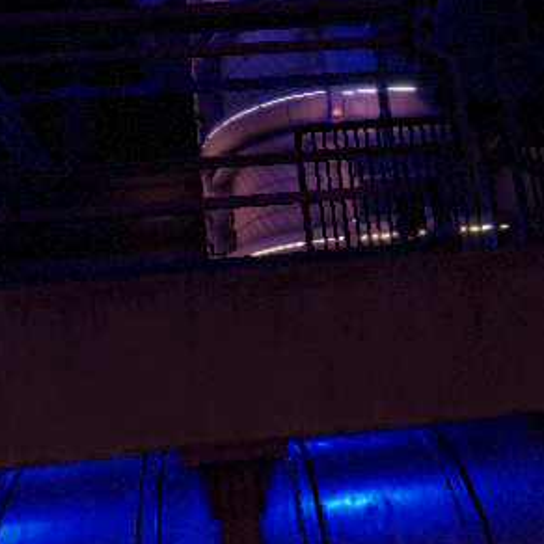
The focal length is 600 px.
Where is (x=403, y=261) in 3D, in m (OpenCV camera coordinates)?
(0.52, -0.03, 2.38)

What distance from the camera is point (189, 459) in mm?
2148

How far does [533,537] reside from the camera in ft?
8.38

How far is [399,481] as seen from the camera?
2.74 meters

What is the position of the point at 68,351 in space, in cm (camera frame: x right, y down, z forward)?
(-76, 30, 218)

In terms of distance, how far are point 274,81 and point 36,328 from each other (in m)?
1.49

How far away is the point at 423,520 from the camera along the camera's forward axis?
258 centimetres

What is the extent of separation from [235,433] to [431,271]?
3.25 ft

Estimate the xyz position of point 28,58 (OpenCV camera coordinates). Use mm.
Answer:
(-1065, -920, 2653)

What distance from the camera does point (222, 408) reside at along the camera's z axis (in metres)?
2.18

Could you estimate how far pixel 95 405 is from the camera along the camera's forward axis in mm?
2148

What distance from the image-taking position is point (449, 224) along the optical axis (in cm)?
262

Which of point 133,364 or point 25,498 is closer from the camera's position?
point 133,364

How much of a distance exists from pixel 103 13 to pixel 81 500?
218 centimetres

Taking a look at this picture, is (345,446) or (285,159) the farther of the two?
(345,446)

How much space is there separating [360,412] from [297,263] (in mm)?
620

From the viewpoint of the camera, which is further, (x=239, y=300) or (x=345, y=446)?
(x=345, y=446)

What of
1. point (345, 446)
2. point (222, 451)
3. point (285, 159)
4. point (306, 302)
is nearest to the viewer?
point (222, 451)

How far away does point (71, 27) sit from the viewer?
268 cm

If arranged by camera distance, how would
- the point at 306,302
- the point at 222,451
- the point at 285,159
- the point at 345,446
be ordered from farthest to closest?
1. the point at 345,446
2. the point at 285,159
3. the point at 306,302
4. the point at 222,451

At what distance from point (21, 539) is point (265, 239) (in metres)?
16.6

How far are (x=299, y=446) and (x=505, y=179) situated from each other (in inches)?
685

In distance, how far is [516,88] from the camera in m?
10.2
